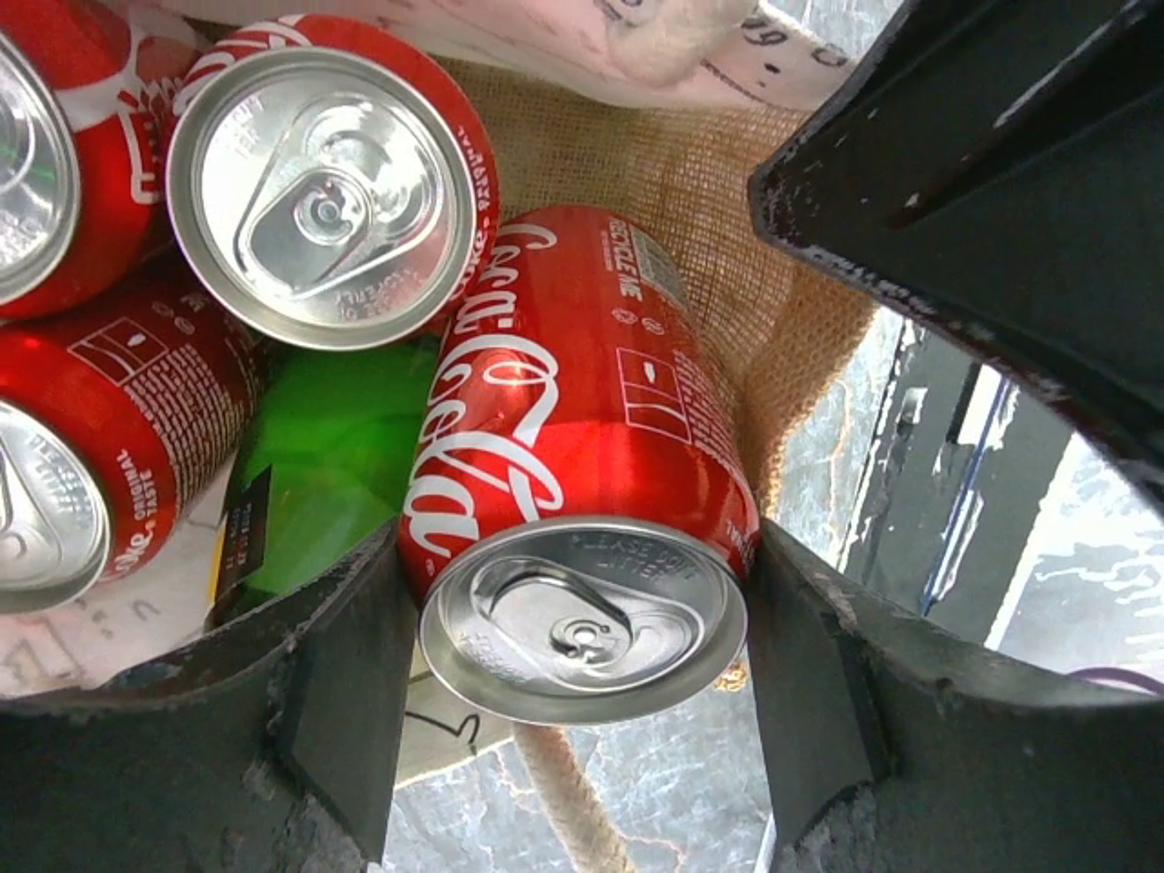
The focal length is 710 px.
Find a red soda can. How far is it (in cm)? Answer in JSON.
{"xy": [91, 71], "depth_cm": 11.6}
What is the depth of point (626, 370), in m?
0.123
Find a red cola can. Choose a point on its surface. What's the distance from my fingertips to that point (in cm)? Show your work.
Where the fingertips would meet: pixel (581, 527), depth: about 14.9 cm
Red cola can: pixel (579, 526), depth: about 10.4 cm
Ahead = object depth - fingertip depth = 10.4 - 14.9 = -4.5 cm
Right of the fingertips: about 0.0 cm
Down from the fingertips: about -0.6 cm
Total distance = sqrt(ahead^2 + right^2 + down^2) = sqrt((-4.5)^2 + 0.0^2 + (-0.6)^2) = 4.5 cm
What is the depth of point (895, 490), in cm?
35.2
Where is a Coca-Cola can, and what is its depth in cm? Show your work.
Location: (333, 171)
Edges: (168, 181), (495, 181)
Size in pixels = 495 - 168 = 327 px
Physical size: about 5.5 cm
Depth = focal length * physical size / size in pixels = 710 * 5.5 / 327 = 11.9 cm
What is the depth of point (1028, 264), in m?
0.079
